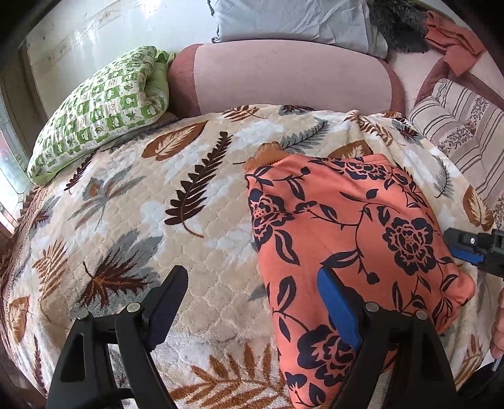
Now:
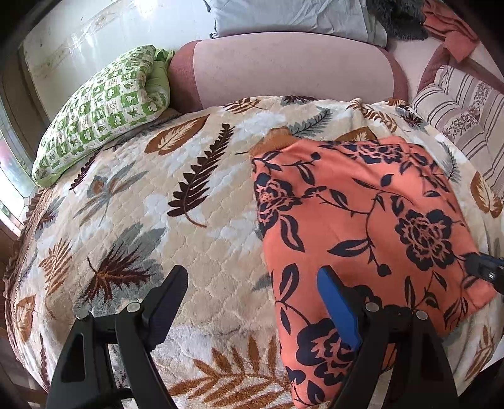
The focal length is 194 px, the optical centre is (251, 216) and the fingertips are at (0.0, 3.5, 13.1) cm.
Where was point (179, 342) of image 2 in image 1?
[177, 349]
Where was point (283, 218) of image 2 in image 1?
[277, 233]
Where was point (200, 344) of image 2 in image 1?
[198, 352]
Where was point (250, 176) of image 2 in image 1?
[245, 189]
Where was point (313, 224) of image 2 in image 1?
[306, 239]
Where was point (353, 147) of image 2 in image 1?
[341, 164]
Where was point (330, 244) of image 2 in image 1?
[323, 257]
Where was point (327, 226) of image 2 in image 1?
[319, 239]
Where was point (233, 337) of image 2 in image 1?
[229, 344]
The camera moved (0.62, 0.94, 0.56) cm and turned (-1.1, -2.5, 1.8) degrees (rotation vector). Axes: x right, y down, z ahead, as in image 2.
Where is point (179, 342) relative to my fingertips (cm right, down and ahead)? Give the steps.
Same point in image 1: (177, 349)
Lens distortion: too large to triangulate
Estimated depth ≈ 14.1 cm
Right of the camera ≈ -6.6 cm
Down from the camera ≈ 11.6 cm
Offset = (right, down, depth) − fingertips = (-6.6, 11.6, 14.1) − (0.0, 3.5, 13.1) = (-6.6, 8.1, 1.0) cm
Between the fingers? no
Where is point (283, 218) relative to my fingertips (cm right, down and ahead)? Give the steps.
Same point in image 1: (277, 233)
Lens distortion: too large to triangulate
Estimated depth ≈ 16.1 cm
Right of the camera = (x − centre x) × depth ÷ focal length = (283 − 251) × 16.1 ÷ 194 = 2.7 cm
Down from the camera = (y − centre y) × depth ÷ focal length = (218 − 216) × 16.1 ÷ 194 = 0.2 cm
Offset = (right, down, depth) − fingertips = (2.7, 0.2, 16.1) − (0.0, 3.5, 13.1) = (2.7, -3.3, 3.0) cm
Between the fingers? no
